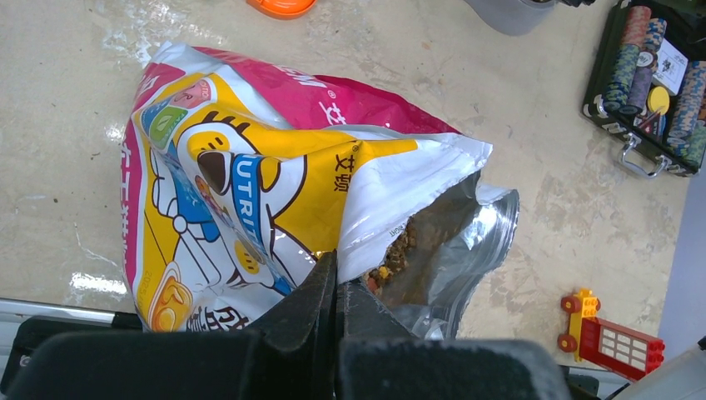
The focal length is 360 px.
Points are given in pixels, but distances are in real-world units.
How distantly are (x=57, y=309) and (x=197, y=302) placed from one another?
0.23 metres

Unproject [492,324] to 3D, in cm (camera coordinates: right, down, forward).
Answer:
(20.2, 18.3, 53.7)

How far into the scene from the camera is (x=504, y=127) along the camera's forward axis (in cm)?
52.8

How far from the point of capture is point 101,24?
33.9cm

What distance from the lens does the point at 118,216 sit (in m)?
0.35

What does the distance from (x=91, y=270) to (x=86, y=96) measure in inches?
6.59

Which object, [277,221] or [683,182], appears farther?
[683,182]

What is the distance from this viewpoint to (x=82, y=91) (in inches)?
13.22

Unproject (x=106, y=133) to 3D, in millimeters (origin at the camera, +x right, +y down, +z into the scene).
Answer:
(-245, -67, 344)

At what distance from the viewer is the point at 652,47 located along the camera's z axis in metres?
0.59

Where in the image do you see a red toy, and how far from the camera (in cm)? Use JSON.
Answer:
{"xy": [614, 339], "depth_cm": 53.3}

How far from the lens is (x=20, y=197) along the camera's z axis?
0.32 metres

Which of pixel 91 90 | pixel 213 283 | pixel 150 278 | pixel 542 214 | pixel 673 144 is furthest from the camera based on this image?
pixel 673 144

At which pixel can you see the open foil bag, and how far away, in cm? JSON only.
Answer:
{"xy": [250, 167], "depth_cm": 15.9}

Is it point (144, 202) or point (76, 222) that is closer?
point (144, 202)

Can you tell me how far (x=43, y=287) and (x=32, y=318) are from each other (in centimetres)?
2.8

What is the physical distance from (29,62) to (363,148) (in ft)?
1.19

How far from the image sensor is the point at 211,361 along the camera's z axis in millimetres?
32

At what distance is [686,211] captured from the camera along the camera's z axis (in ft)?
2.33
